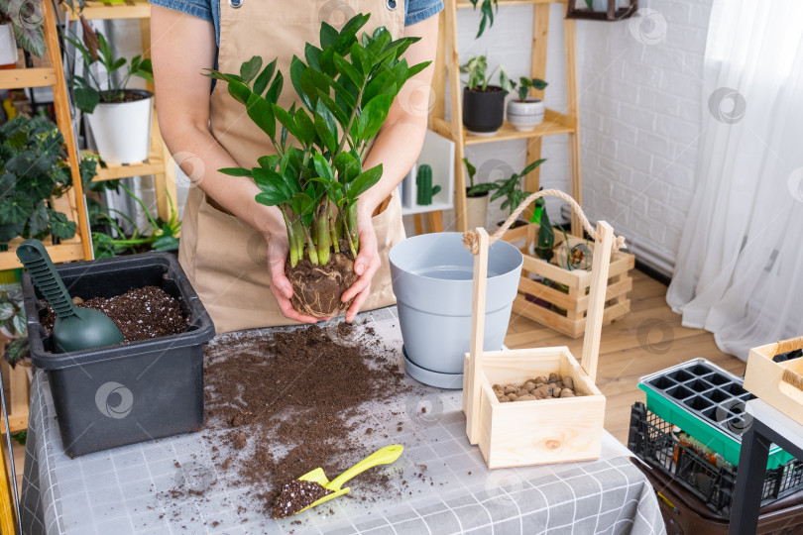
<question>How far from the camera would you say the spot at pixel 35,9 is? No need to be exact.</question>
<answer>Maybe 2.8 metres.</answer>
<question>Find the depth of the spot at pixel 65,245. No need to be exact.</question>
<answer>I'd say 3.0 metres.</answer>
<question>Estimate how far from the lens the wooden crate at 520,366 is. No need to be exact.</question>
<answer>1.9 metres or so.</answer>
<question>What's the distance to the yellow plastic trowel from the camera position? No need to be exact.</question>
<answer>That's 1.7 metres.</answer>
